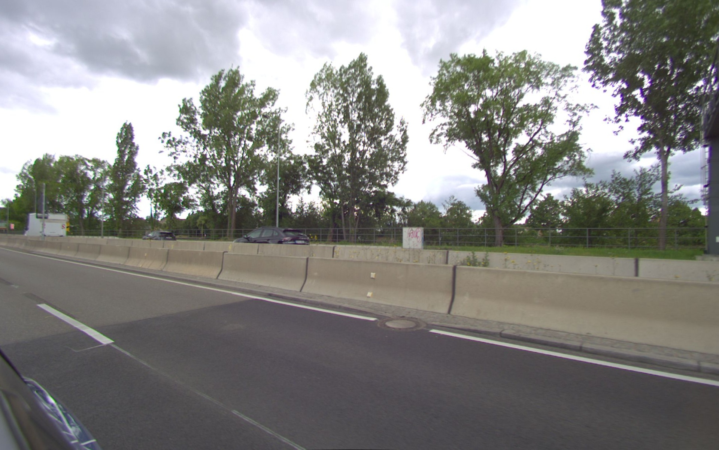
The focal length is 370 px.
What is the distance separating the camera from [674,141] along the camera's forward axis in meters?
21.2

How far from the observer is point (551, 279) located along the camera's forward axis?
16.8 feet

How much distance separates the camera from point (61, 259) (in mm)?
16222

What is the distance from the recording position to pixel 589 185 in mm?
27292

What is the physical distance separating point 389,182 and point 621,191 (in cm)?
1859

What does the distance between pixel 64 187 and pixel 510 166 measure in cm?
8221

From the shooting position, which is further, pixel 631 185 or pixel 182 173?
pixel 182 173

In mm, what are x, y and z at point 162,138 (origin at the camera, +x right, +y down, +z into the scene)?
(-22710, -9773, 44294)

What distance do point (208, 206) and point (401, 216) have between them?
90.3 feet

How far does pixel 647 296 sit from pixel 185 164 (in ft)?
168

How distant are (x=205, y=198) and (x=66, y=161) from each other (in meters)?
47.2

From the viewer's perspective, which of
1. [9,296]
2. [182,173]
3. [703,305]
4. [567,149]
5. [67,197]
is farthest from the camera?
[67,197]

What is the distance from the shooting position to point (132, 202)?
68.1m

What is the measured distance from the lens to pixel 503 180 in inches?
1101

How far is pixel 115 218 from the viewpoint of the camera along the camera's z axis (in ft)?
228

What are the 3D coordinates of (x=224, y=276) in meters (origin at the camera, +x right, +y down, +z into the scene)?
(-3.45, 1.35, 9.93)

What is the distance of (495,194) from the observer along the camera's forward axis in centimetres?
2824

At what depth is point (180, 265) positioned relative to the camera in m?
11.8

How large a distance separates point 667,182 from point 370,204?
857 inches

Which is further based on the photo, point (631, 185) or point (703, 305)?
point (631, 185)

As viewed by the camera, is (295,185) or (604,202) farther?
(295,185)

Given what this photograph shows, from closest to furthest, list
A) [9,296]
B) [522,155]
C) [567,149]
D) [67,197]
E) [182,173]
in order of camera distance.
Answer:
1. [9,296]
2. [567,149]
3. [522,155]
4. [182,173]
5. [67,197]

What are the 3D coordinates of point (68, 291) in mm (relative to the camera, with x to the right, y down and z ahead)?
(-6133, 1411, 8022)
